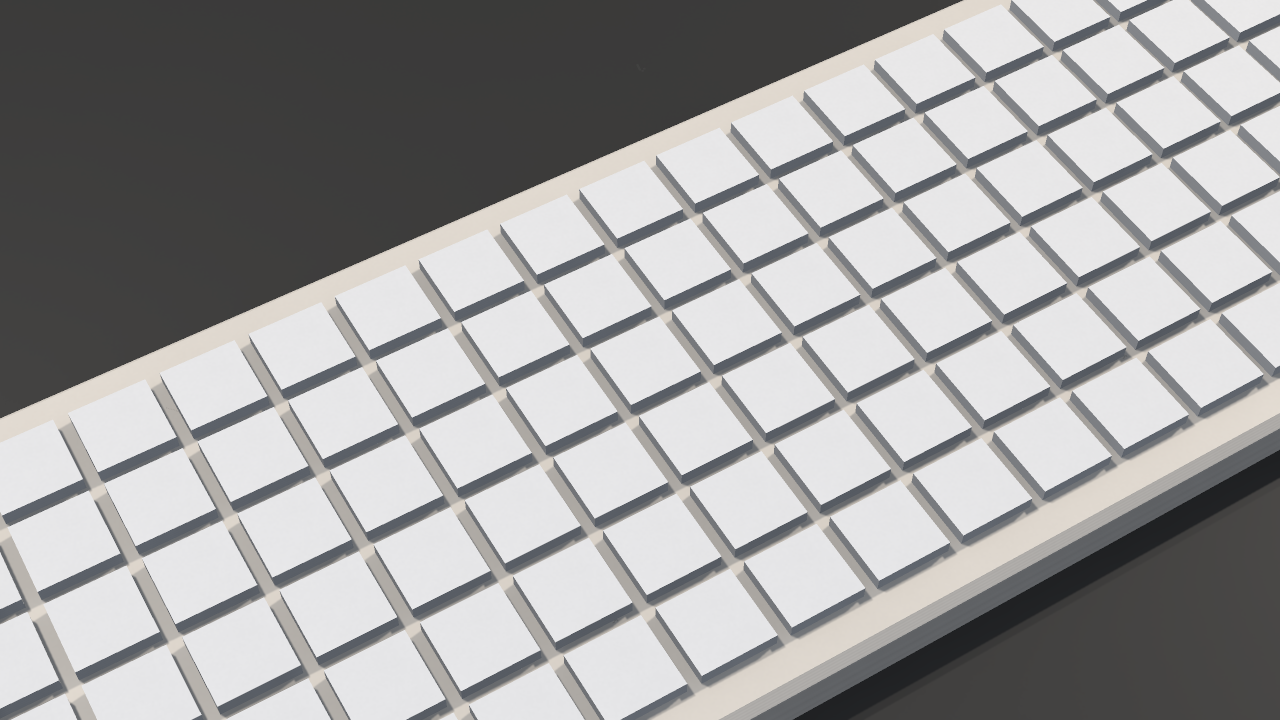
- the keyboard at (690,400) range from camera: 15.0 in.
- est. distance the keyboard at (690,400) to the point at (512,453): 1.4 in.
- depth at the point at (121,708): 13.4 in.
